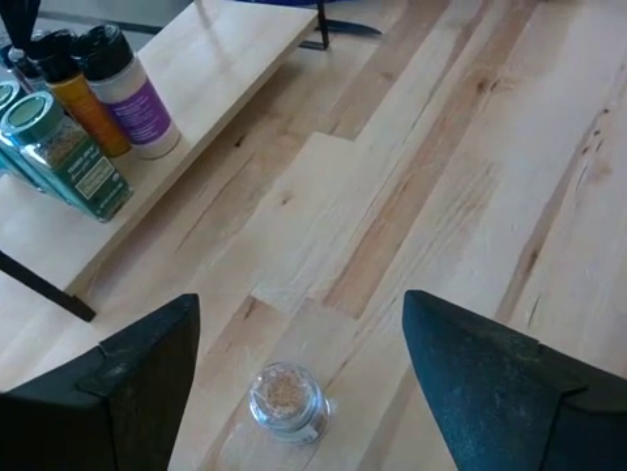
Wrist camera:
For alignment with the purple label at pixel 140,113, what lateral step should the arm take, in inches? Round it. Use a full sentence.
Measured left/right from the fingertips, the purple label at pixel 140,113 sits 4 in left.
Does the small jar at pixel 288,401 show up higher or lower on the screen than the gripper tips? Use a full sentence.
In the camera image, the small jar at pixel 288,401 appears lower than the gripper tips.
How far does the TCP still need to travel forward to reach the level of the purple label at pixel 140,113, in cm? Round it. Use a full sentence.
Only counting the approach direction, the purple label at pixel 140,113 is forward of the fingertip plane by 28 cm.
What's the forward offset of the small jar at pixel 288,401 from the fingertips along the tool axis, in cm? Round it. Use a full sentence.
Projected onto the approach axis, the distance from the fingertips to the small jar at pixel 288,401 comes to 9 cm.
